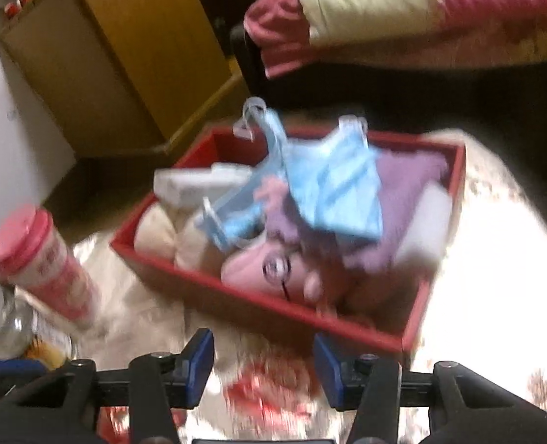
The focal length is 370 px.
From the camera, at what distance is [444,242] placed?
0.640 feet

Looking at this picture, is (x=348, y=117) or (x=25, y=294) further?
(x=348, y=117)

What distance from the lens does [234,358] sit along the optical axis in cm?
27.7

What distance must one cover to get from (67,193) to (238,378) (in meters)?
1.038

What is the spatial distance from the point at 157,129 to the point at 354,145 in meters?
0.692

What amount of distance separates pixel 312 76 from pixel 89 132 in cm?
73.6

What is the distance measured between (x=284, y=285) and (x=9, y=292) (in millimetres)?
253

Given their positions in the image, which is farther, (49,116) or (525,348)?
(49,116)

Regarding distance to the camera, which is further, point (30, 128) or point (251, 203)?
point (30, 128)

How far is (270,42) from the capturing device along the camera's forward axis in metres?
0.483

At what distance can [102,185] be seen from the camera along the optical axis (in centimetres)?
111.6

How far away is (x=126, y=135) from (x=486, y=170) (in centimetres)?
83.8

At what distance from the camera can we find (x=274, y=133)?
31.4 cm

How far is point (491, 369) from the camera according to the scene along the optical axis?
20.3cm

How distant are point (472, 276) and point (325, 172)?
14.5cm

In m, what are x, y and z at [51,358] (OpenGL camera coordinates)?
(-0.212, -0.126, -0.284)

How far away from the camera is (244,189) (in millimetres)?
282

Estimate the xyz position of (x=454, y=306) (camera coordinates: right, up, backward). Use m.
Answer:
(0.137, -0.061, -0.246)

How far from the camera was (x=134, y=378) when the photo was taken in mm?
79

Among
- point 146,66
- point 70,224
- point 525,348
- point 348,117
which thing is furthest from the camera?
point 70,224

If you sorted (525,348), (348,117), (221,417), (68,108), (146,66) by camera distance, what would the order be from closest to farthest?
(525,348), (221,417), (348,117), (146,66), (68,108)

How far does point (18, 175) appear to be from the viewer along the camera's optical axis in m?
0.895

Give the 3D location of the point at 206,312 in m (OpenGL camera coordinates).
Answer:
(-0.059, -0.079, -0.312)
